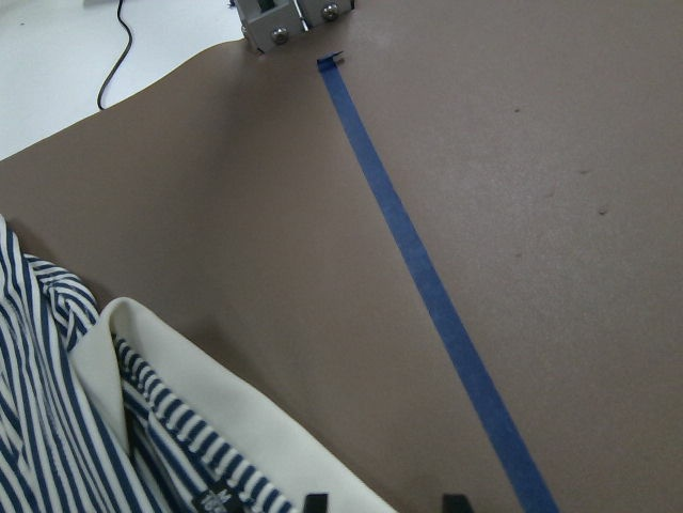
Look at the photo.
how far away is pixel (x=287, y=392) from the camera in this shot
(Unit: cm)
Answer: 19.7cm
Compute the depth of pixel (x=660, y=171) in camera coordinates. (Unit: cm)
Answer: 19.7cm
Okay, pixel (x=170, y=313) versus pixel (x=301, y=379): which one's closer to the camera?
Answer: pixel (x=301, y=379)
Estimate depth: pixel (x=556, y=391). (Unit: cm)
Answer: 16.9cm
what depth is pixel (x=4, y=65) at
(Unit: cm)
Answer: 63.9cm
